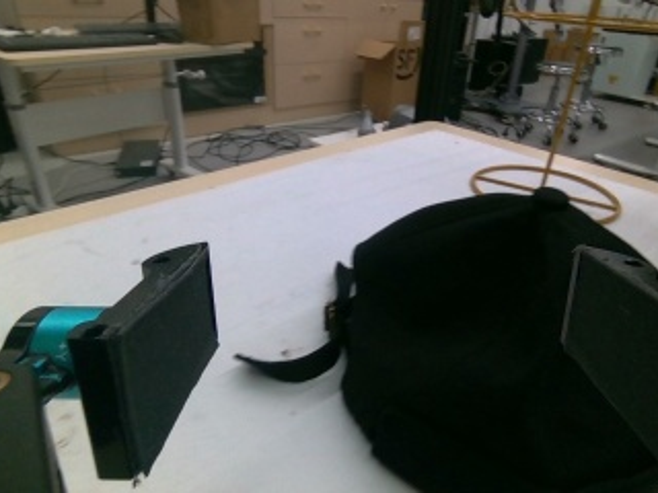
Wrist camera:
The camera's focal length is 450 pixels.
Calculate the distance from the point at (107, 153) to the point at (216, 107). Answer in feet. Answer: I'd say 2.3 feet.
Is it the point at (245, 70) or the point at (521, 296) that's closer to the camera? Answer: Pretty sure it's the point at (521, 296).
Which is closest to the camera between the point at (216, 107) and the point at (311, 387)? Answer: The point at (311, 387) sits closer.
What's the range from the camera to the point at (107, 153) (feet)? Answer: I'd estimate 7.9 feet.
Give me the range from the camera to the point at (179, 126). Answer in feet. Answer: Close to 6.4 feet.
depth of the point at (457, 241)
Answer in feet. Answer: 0.7 feet, roughly.
